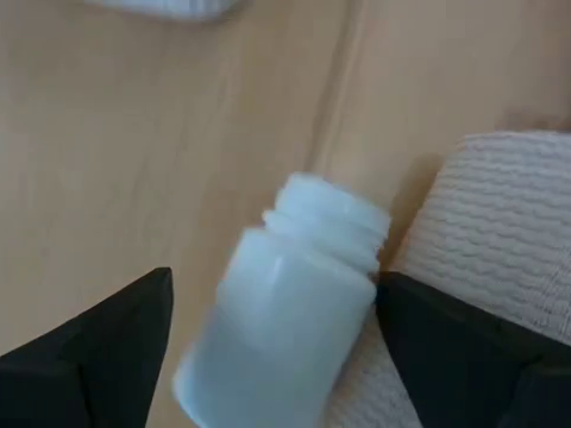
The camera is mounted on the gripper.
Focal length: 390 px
> If the gripper slid straight sideways into the beige gauze roll seen at (522, 257), which side of the beige gauze roll seen at (522, 257), as the camera sees it, would take the hit, right or left?
Left.
> Were the wrist camera rolled upside down about its lens axis, would the small white bottle seen at (281, 315) show up to the right or left of the beige gauze roll seen at (522, 257)?
Right.
